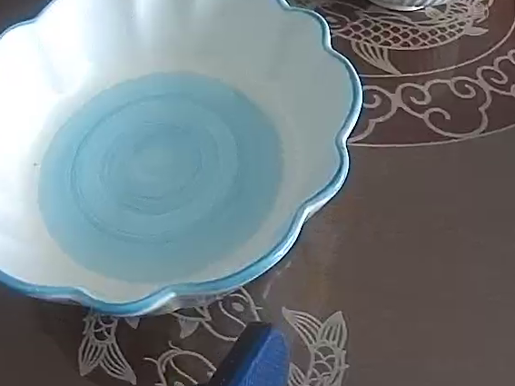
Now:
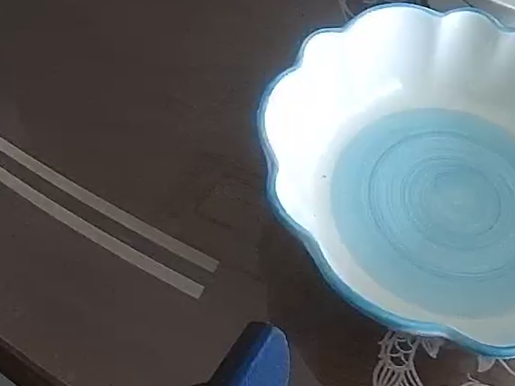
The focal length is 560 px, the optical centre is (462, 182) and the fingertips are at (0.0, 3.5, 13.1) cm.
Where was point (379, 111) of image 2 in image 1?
[90, 90]
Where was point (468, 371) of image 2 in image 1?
[170, 339]
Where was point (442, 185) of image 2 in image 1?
[143, 150]
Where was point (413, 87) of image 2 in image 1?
[120, 58]
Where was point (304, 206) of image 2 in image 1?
[3, 197]
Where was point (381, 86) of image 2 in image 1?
[86, 65]
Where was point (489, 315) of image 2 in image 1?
[179, 273]
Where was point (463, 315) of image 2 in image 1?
[153, 279]
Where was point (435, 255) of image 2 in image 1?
[130, 222]
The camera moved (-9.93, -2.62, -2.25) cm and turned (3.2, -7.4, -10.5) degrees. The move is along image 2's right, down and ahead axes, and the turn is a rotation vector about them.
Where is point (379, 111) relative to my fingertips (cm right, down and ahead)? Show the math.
Match in image 1: (90, 90)
Lens distortion: too large to triangulate
Depth by eye ≈ 27.2 cm
Right of the camera = (x - centre x) * depth / focal length = (379 - 462) * 27.2 / 560 = -4.0 cm
Down from the camera = (y - centre y) * depth / focal length = (111 - 182) * 27.2 / 560 = -3.4 cm
From the fingertips = (right, down, depth) - fingertips = (-4.0, -3.4, 27.2) - (0.0, 3.5, 13.1) = (-4.0, -6.9, 14.1) cm
Is that point where the fingertips would close? no
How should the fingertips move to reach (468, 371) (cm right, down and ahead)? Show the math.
Match in image 1: (170, 339)
Lens distortion: too large to triangulate
Depth by eye ≈ 22.0 cm
Right of the camera ≈ 0.2 cm
Down from the camera ≈ 7.8 cm
From the fingertips = (right, down, depth) - fingertips = (0.2, 7.8, 22.0) - (0.0, 3.5, 13.1) = (0.2, 4.3, 8.9) cm
Is that point where the fingertips would close? no
